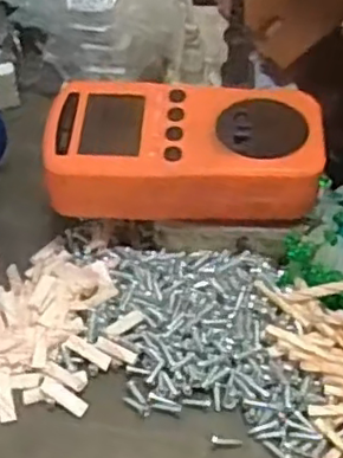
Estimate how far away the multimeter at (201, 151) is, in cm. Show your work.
Edges: (41, 149), (326, 154)
Real span ≈ 13.7 cm
Apparent span = √((326 - 41)² + (154 - 149)²) = 285 px
Focal length ≈ 730 px
Depth = focal length × real span / apparent span = 730 × 13.7 / 285 = 35.1 cm
